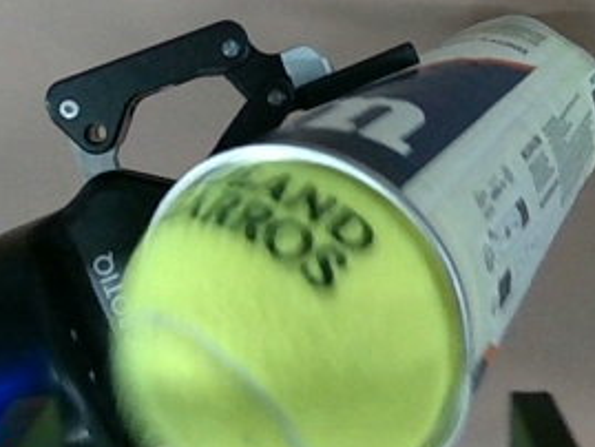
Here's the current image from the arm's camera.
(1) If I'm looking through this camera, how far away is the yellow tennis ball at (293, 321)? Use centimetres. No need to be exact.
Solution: 15 centimetres
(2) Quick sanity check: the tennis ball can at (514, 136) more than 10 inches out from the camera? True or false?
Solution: false
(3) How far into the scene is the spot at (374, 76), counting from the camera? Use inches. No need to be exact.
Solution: 9 inches
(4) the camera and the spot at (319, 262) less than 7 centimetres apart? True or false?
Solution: false
